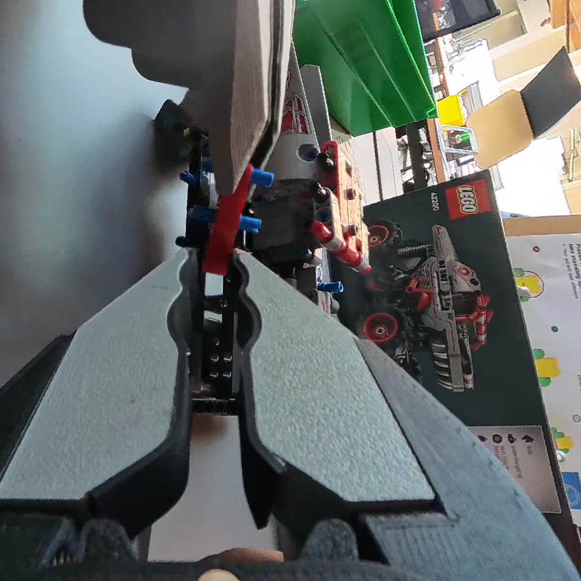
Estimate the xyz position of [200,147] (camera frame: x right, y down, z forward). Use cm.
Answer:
(-4.6, -7.1, 21.4)

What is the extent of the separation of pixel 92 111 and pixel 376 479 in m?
0.192

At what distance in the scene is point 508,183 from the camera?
4981 millimetres

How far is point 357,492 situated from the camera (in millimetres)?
67

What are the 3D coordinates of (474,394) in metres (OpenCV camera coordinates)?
(0.130, 0.077, 0.352)

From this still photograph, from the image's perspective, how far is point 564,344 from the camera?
1.612ft

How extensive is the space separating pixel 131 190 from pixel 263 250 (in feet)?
0.236

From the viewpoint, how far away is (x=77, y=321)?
15.9cm

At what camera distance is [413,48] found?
596 mm

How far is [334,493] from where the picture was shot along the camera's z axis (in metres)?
0.067

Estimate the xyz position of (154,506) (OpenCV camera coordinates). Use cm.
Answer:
(-2.2, 3.5, 6.8)

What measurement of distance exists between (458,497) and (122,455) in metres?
0.051

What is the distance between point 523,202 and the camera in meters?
4.859

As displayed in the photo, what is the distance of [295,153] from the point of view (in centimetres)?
18.7

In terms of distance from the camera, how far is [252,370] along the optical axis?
8.7 centimetres

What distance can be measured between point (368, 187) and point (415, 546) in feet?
1.993
